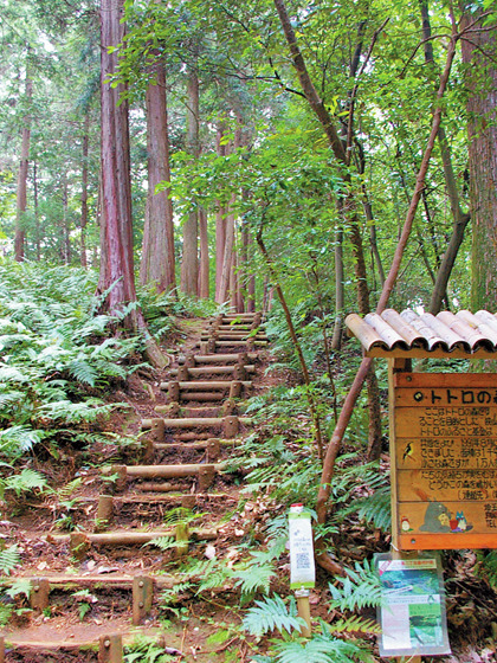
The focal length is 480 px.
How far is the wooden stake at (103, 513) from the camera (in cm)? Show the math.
Edges: (107, 494), (101, 530)
True size ≈ 31.1 cm
Apparent size = √((107 - 101)² + (530 - 494)²) = 36 px
Depth = focal length × true size / apparent size = 480 × 31.1 / 36 = 414.7 cm
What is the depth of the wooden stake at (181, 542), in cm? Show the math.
Edges: (182, 522), (182, 557)
True size ≈ 26.3 cm
Apparent size = 557 - 522 = 35 px
Depth = focal length × true size / apparent size = 480 × 26.3 / 35 = 360.7 cm
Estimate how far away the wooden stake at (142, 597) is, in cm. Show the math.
Edges: (142, 575), (142, 624)
True size ≈ 31.0 cm
Apparent size = 624 - 575 = 49 px
Depth = focal length × true size / apparent size = 480 × 31.0 / 49 = 303.7 cm
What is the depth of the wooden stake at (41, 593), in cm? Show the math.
Edges: (41, 577), (38, 612)
True size ≈ 22.9 cm
Apparent size = √((41 - 38)² + (612 - 577)²) = 35 px
Depth = focal length × true size / apparent size = 480 × 22.9 / 35 = 314.1 cm
